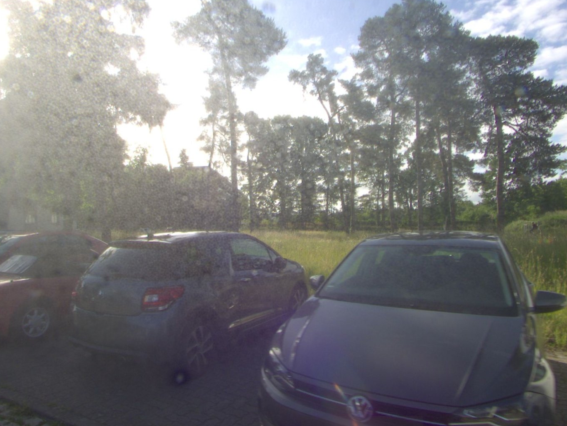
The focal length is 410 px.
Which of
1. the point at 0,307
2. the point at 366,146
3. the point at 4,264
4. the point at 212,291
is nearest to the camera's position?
the point at 212,291

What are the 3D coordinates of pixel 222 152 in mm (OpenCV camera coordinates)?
(-9078, -8472, 59490)

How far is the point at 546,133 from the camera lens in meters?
41.6

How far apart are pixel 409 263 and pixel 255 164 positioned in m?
55.2

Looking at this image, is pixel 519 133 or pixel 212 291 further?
pixel 519 133

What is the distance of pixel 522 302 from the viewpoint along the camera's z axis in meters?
2.95

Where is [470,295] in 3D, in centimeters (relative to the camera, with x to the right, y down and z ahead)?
(136, 59, 313)

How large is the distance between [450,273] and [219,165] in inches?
2247

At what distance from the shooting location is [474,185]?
50.3 m

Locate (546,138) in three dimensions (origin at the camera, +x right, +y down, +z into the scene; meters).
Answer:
(24.17, -6.55, 41.12)

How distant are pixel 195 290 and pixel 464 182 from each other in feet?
177

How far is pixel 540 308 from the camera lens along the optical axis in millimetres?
3450

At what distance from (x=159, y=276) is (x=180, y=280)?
207mm

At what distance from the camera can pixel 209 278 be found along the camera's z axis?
4.31 metres

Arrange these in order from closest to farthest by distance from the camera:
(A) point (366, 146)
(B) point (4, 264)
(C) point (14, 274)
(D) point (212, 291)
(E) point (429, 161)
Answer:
(D) point (212, 291) < (C) point (14, 274) < (B) point (4, 264) < (E) point (429, 161) < (A) point (366, 146)

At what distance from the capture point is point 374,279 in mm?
4496

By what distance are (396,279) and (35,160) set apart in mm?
15022

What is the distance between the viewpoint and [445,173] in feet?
159

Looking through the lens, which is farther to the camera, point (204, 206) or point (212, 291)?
point (204, 206)

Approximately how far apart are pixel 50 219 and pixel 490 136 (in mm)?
63116

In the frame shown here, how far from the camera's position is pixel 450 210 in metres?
42.2

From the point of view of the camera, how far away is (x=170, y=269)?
4.02 m

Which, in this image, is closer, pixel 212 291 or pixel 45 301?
pixel 212 291
